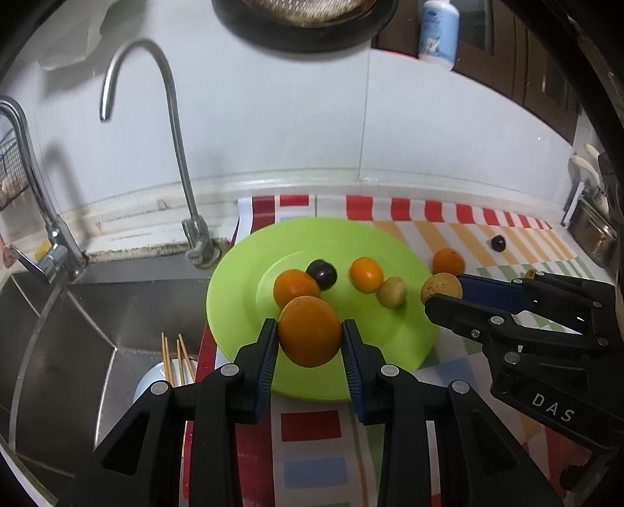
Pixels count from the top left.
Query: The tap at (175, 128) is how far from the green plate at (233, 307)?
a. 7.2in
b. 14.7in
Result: a
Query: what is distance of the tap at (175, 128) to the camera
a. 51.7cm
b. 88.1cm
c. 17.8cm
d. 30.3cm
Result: c
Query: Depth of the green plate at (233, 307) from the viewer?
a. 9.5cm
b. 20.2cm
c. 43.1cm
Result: b
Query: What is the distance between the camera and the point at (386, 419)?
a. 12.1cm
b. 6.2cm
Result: b
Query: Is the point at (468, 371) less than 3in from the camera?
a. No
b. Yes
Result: a
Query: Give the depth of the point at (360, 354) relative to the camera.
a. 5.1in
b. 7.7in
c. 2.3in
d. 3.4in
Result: d
